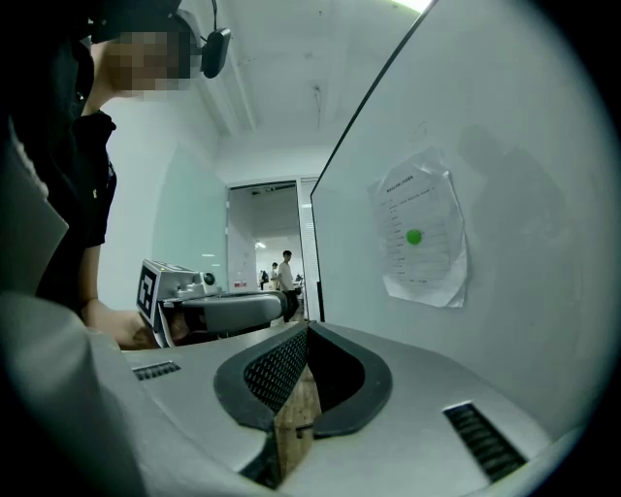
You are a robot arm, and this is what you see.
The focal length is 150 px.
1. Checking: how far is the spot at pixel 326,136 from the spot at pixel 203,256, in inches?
87.3 in
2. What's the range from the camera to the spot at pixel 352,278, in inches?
19.0 in
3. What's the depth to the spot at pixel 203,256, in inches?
46.3 in
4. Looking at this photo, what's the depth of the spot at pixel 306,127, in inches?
73.9 in
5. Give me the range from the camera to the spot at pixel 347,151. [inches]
17.7 in
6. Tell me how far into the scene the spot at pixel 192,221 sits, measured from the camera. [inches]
42.3 in
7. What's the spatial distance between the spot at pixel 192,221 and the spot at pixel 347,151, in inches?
52.4 in
